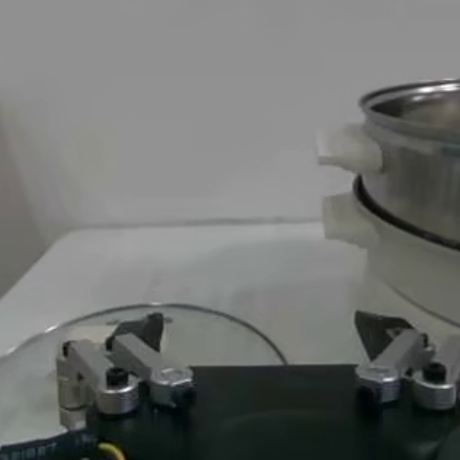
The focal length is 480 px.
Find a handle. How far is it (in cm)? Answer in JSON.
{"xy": [345, 149], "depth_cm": 34.8}
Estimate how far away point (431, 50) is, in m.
0.63
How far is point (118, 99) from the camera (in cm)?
68.6
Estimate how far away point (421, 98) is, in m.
0.46
